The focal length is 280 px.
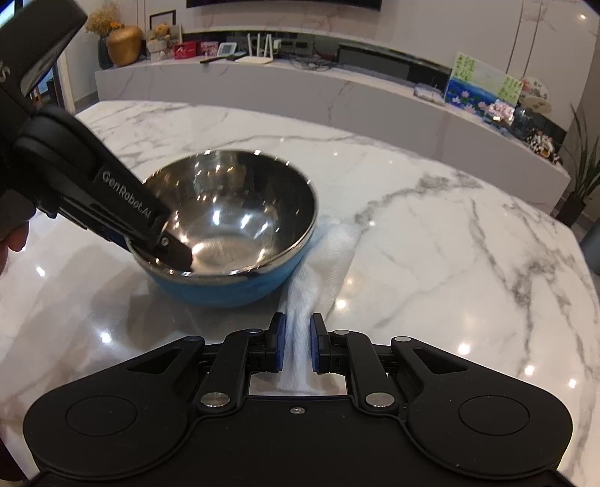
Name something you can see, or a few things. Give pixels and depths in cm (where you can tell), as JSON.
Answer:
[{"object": "marble table", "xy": [450, 232], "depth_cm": 28.1}, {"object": "white cloth", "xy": [319, 270]}, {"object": "long marble counter", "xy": [338, 94], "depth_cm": 118.3}]

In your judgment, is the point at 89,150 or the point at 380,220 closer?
the point at 89,150

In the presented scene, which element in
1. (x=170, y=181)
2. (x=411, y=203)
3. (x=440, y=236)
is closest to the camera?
(x=170, y=181)

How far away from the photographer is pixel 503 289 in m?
0.232

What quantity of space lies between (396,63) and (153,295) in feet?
5.195

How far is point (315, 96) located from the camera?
1231mm

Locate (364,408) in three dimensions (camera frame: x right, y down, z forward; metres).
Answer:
(0.014, 0.034, 0.054)

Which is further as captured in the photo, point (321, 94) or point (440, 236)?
point (321, 94)

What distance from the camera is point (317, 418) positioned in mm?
52

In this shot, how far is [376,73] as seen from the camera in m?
1.281

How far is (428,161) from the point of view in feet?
1.296

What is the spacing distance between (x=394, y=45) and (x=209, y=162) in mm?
1449

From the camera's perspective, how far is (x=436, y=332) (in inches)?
7.77

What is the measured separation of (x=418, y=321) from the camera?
0.669 ft

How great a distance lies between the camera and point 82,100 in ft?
5.585

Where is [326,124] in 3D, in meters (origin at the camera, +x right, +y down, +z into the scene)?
(0.140, -0.648, 1.318)

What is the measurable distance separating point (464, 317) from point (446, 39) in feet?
4.781

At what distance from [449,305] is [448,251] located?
70mm
